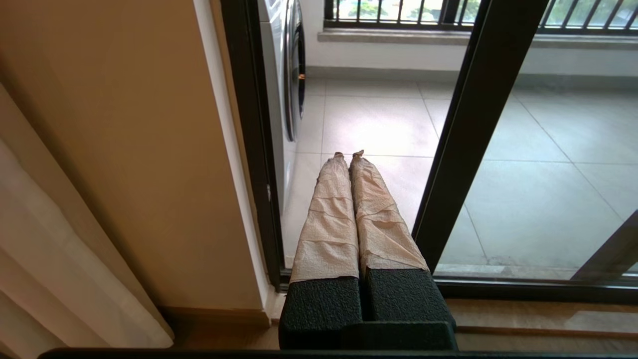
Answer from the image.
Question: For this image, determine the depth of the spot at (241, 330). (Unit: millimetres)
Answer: 1088mm

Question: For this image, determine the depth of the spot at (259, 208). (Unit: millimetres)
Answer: 842mm

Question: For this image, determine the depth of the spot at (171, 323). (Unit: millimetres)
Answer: 1105mm

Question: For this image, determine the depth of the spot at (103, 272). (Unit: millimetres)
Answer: 796mm

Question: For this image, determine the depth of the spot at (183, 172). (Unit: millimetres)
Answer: 658mm

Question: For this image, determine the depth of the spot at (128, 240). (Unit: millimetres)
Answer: 870mm

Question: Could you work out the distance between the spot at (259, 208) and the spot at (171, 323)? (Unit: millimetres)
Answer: 603mm

